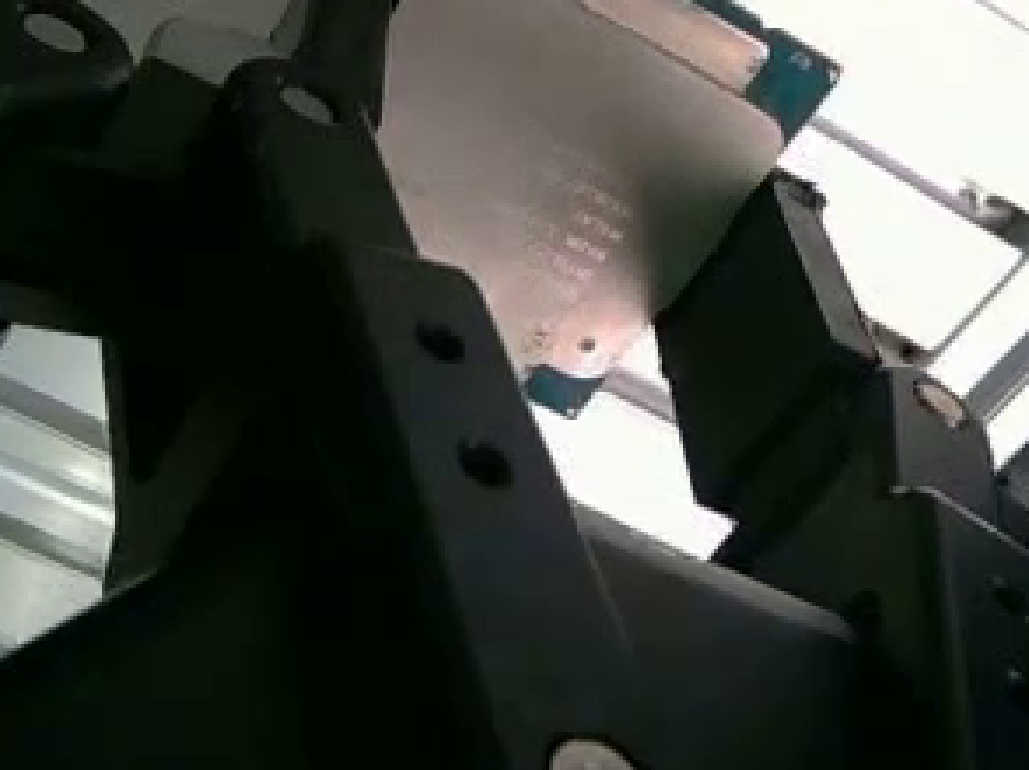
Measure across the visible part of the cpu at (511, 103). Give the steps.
Physical size ~ 4.2 cm
Edges: (393, 16), (711, 251)
Size in the image = sqrt((711 - 393)**2 + (251 - 16)**2) = 395 px
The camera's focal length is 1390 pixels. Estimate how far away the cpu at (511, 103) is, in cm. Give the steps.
Depth = focal length * physical size / size in the image = 1390 * 4.2 / 395 = 14.8 cm
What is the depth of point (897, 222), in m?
0.302
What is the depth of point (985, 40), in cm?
28.2
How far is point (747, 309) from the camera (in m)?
0.140
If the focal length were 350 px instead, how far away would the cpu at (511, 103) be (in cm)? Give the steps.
Depth = focal length * physical size / size in the image = 350 * 4.2 / 395 = 3.7 cm
